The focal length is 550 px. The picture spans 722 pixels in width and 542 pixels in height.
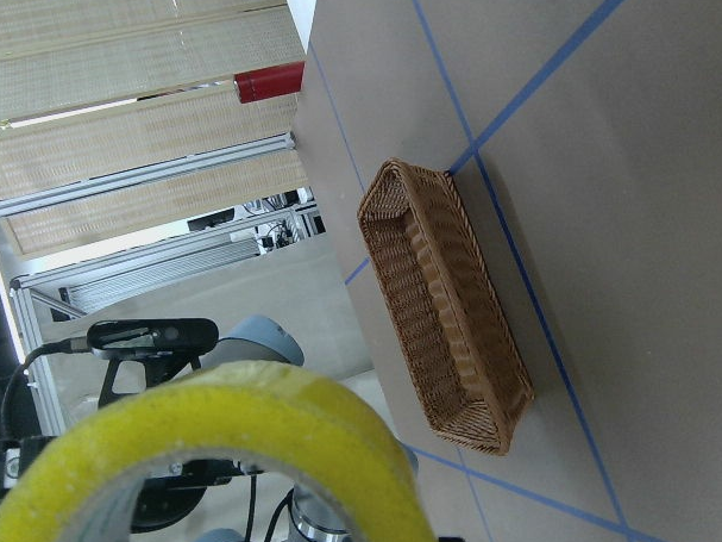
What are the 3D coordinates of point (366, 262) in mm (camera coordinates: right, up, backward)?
(12, 16, -1075)

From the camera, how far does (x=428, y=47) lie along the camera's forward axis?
59.4cm

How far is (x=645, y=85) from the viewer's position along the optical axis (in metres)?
0.348

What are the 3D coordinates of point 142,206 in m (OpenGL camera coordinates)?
(-0.699, 0.205, -1.743)

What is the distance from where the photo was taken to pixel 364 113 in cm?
84.1

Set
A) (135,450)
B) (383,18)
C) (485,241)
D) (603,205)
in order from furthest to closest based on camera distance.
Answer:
(383,18) > (485,241) > (603,205) > (135,450)

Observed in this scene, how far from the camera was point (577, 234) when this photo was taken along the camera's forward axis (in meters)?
0.455

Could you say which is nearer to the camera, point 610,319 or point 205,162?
point 610,319

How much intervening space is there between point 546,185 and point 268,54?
1.560m

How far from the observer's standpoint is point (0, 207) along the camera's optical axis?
1205mm

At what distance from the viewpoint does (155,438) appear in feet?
0.318

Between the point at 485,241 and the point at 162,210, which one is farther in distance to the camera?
the point at 162,210

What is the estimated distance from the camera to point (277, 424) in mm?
96

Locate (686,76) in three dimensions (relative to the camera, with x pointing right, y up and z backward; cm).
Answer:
(18.9, 11.3, -31.9)

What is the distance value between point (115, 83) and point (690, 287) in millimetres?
1760

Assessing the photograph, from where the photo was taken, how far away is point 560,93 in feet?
1.386

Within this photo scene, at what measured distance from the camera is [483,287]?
60.5cm

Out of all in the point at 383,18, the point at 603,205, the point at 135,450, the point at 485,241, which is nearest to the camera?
the point at 135,450

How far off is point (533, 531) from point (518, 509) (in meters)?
0.033

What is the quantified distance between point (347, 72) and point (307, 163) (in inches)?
17.93

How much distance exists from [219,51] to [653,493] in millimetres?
1749

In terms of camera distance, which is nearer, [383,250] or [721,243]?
[721,243]

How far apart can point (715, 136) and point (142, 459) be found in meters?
0.342
